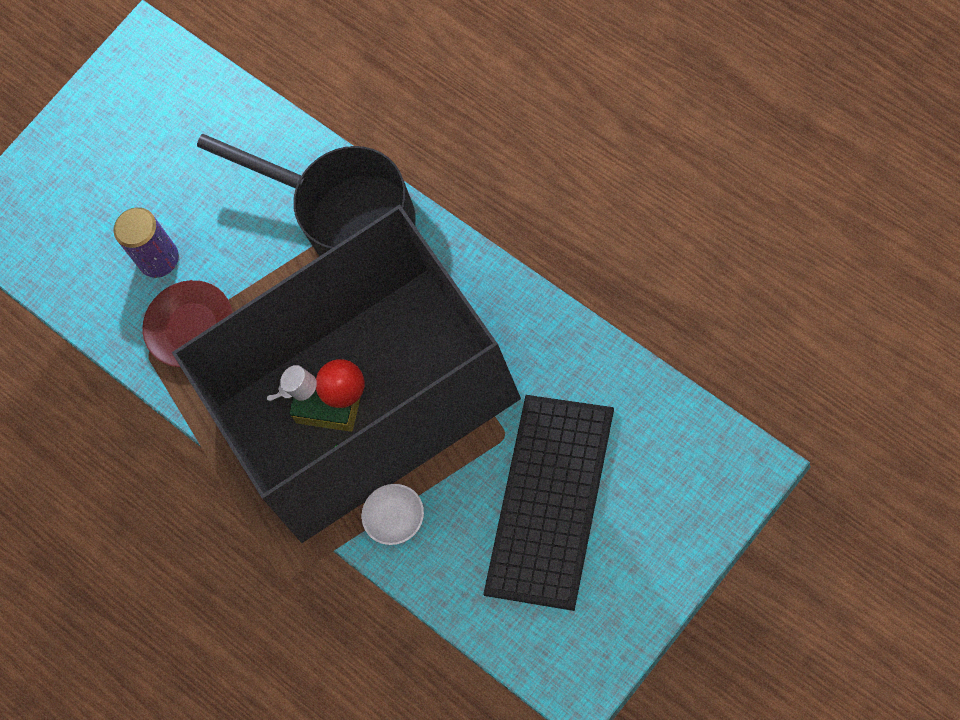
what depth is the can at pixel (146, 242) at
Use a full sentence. The distance from the camera to the can at pixel (146, 242) is 3.06 meters.
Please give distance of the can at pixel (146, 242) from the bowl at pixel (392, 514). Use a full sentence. From the can at pixel (146, 242) to the bowl at pixel (392, 514) it is 0.55 meters.
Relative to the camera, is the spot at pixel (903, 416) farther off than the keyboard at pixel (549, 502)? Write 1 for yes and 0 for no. 1
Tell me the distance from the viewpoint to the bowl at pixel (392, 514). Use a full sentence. From the viewpoint of this photo, the bowl at pixel (392, 514) is 2.96 meters away.
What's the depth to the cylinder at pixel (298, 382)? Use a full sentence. Looking through the camera, the cylinder at pixel (298, 382) is about 2.93 meters away.
